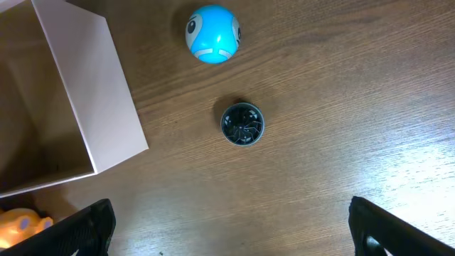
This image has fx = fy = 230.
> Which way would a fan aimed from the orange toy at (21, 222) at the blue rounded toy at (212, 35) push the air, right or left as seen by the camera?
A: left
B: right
B: right
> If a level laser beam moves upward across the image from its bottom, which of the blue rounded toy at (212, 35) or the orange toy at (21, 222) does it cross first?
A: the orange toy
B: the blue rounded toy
A: the orange toy
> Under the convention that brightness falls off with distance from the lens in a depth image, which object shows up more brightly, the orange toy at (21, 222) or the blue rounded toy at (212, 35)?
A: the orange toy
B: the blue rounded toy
B: the blue rounded toy
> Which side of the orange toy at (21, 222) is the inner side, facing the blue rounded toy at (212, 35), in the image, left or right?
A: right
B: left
A: right
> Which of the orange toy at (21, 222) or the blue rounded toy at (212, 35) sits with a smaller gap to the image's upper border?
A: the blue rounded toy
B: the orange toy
A: the blue rounded toy
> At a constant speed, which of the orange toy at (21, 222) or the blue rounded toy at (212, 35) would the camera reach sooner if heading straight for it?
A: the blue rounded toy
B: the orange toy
A: the blue rounded toy
